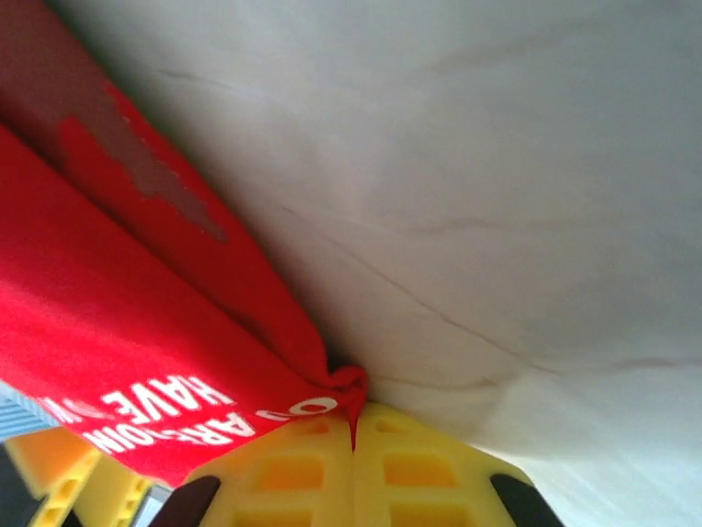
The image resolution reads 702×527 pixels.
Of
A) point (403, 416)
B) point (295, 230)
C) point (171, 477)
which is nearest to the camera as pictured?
point (295, 230)

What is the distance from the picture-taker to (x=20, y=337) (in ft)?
0.243

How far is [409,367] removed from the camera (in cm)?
7.3

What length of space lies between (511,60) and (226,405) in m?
0.065

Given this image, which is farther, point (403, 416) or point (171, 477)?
point (171, 477)

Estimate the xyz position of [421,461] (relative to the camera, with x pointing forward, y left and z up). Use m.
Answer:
(0.071, -0.012, -0.032)

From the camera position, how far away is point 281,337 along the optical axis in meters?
0.069

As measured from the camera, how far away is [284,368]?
71 millimetres

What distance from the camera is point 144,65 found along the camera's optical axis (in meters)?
0.051

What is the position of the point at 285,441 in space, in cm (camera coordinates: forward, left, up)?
(7.3, 1.0, -3.0)

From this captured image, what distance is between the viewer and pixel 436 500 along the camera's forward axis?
0.189 ft

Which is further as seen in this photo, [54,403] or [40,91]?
[54,403]

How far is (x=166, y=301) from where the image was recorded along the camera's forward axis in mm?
61

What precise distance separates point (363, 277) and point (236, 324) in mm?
21

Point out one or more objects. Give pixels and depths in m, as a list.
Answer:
- red t-shirt (122, 318): 0.061 m

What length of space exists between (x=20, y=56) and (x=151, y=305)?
0.107ft

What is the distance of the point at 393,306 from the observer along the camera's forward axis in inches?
2.50

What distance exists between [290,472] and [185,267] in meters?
0.038
